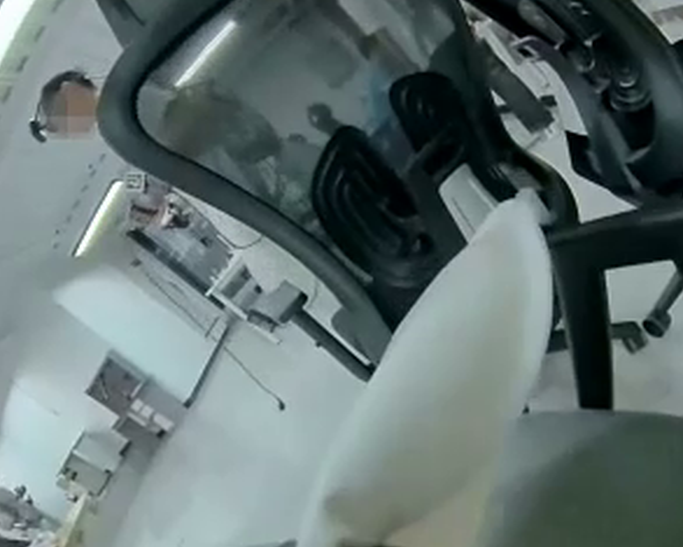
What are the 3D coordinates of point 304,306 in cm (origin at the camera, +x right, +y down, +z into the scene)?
(-8.2, 6.9, 76.8)

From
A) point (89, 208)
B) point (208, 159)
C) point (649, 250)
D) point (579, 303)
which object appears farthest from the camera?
point (89, 208)

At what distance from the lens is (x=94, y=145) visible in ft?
11.449

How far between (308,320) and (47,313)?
14.630ft

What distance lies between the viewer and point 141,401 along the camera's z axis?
3.820 metres

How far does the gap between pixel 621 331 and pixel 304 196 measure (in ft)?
2.459

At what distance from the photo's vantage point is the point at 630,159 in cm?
53.0

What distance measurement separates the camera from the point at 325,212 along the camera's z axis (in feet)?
1.669

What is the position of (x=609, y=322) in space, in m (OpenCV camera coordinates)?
(0.216, 0.027, 0.245)

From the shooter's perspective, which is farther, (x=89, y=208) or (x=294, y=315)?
(x=89, y=208)

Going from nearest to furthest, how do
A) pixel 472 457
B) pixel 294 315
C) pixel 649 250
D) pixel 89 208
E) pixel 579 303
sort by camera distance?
1. pixel 472 457
2. pixel 649 250
3. pixel 579 303
4. pixel 294 315
5. pixel 89 208

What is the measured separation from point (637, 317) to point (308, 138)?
0.876 metres

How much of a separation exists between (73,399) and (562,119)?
17.016 ft

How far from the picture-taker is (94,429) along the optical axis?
373.9 centimetres

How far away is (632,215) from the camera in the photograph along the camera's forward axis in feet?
0.613

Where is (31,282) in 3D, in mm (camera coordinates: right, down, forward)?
(-3694, -123, 3504)

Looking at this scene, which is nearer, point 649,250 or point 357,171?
point 649,250

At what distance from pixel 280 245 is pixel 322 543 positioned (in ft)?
1.408

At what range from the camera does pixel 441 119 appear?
53.4 cm

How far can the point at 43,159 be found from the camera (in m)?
2.778

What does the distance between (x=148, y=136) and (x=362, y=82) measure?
0.903ft

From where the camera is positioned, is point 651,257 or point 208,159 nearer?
point 651,257

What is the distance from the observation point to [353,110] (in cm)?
48.3
